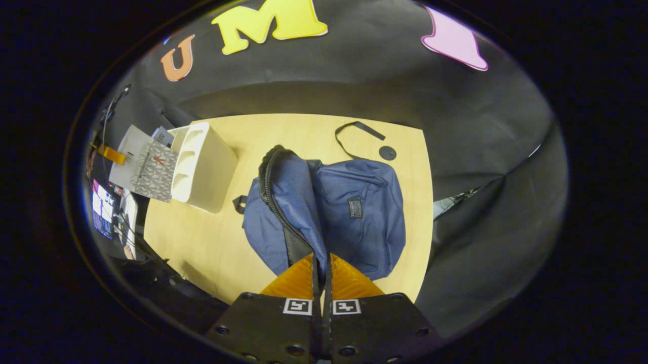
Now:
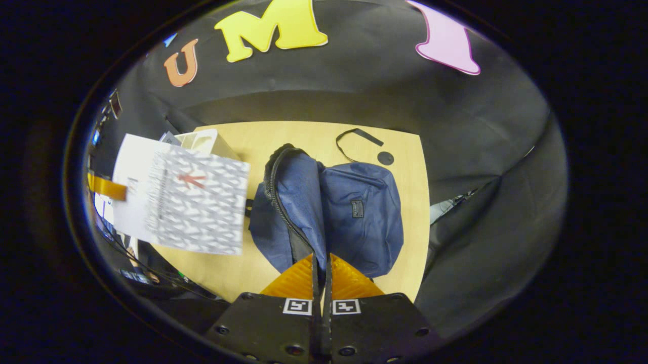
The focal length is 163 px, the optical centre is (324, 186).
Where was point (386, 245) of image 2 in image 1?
[386, 247]
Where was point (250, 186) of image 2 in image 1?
[244, 181]
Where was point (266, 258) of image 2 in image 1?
[260, 258]
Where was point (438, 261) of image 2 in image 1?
[438, 260]
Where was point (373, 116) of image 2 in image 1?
[374, 108]
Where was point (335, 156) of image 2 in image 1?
[334, 151]
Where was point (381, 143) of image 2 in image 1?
[383, 137]
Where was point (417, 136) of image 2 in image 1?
[420, 131]
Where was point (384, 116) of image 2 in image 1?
[386, 109]
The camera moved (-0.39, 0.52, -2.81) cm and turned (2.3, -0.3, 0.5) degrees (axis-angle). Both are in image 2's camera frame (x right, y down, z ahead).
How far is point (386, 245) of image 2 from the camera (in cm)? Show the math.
Match in image 1: (386, 247)
Lens distortion: too large to triangulate
Depth by eye ≈ 34.8 cm
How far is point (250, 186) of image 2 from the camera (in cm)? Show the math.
Match in image 1: (244, 181)
Lens distortion: too large to triangulate
Depth by eye ≈ 50.3 cm
